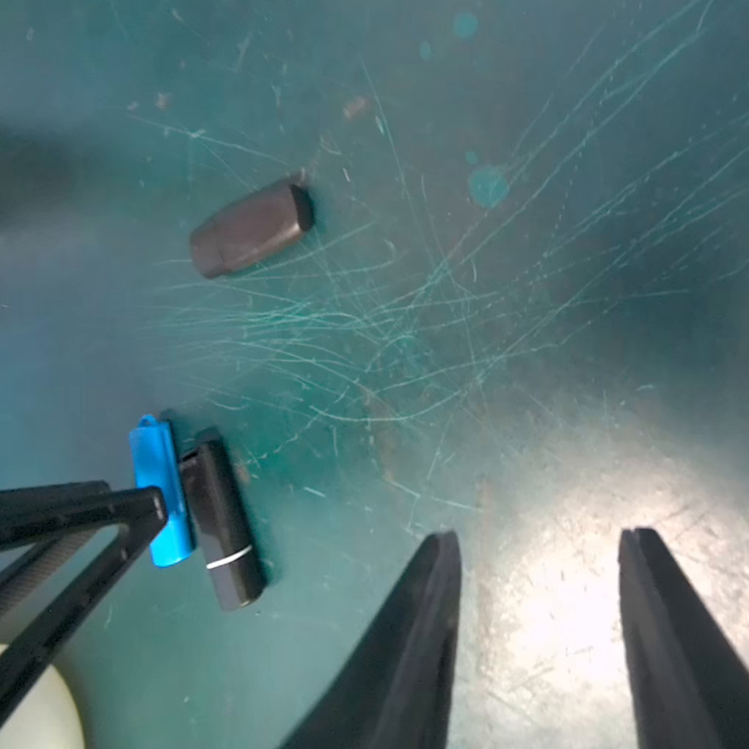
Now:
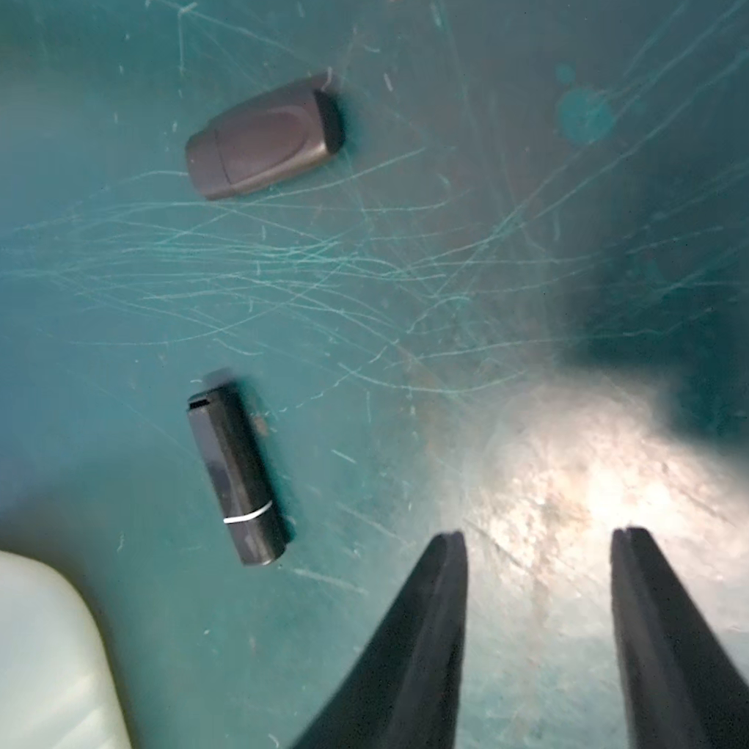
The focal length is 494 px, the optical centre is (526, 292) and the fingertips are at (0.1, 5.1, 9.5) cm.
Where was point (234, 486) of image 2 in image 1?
[218, 529]
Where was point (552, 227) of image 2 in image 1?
[471, 271]
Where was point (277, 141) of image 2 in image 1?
[262, 225]
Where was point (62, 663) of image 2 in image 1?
out of view
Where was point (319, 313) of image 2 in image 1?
[294, 364]
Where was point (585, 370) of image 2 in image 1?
[505, 385]
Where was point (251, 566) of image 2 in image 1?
[231, 614]
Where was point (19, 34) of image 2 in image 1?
[62, 165]
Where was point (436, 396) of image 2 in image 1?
[390, 424]
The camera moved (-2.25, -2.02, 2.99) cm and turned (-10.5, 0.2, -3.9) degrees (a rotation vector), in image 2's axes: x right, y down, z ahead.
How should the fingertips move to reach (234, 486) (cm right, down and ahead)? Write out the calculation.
Same point in image 1: (218, 529)
Lens distortion: small
With the camera's turn undone = (218, 529) rotated by (10.5, -0.2, 3.9) degrees = (223, 406)
Parallax in y = 406 - 486 = -80 px
Pixels from centre = 406 - 292 = 114 px
Depth = (focal length × move down - pixels from centre × move ahead) / parallax = (494 × (-2.02) - 114 × 2.99) / (-80) = (-997.88 - 340.86) / (-80) = -1338.74 / (-80) = 16.7 cm
Right of the camera ≈ -9.9 cm
Down from the camera ≈ 6.2 cm
Offset = (right, down, depth) - fingertips = (-9.9, 6.2, 16.7) - (0.1, 5.1, 9.5) = (-10.0, 1.1, 7.2) cm
Between the fingers? no
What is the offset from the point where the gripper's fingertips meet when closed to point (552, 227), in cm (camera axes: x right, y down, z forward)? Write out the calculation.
Same point in image 1: (471, 271)
Lens distortion: small
With the camera's turn undone = (471, 271) rotated by (10.5, -0.2, 3.9) degrees = (473, 175)
Parallax in x = 473 - 552 = -79 px
Pixels from centre = 473 - 526 = -53 px
Depth = (focal length × move right - pixels from centre × move ahead) / parallax = (494 × (-2.25) - (-53) × 2.99) / (-79) = (-1111.5 - (-158.47)) / (-79) = -953.03 / (-79) = 12.1 cm
Right of the camera = (x - centre x) × depth / focal length = (552 - 526) × 12.1 / 494 = 0.6 cm
Down from the camera = (y - centre y) × depth / focal length = (227 - 292) × 12.1 / 494 = -1.6 cm
Offset = (right, down, depth) - fingertips = (0.6, -1.6, 12.1) - (0.1, 5.1, 9.5) = (0.5, -6.7, 2.6) cm
Between the fingers? no
